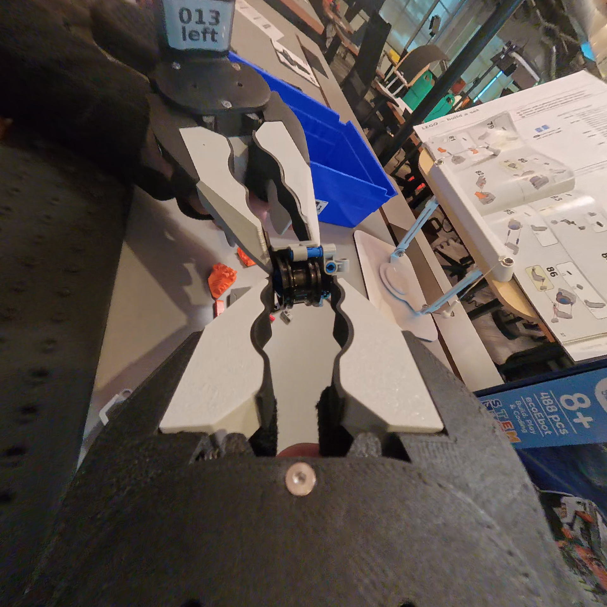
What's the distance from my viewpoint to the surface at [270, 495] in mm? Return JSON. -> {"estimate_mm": 47}
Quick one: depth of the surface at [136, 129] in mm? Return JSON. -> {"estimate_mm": 236}
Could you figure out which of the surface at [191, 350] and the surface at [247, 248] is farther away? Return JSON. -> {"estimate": "surface at [247, 248]"}
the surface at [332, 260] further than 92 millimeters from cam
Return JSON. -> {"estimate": true}
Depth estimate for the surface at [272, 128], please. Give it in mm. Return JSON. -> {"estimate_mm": 170}
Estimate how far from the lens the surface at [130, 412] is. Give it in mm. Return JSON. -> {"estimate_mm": 65}
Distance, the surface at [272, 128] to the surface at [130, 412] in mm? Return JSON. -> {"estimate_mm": 181}
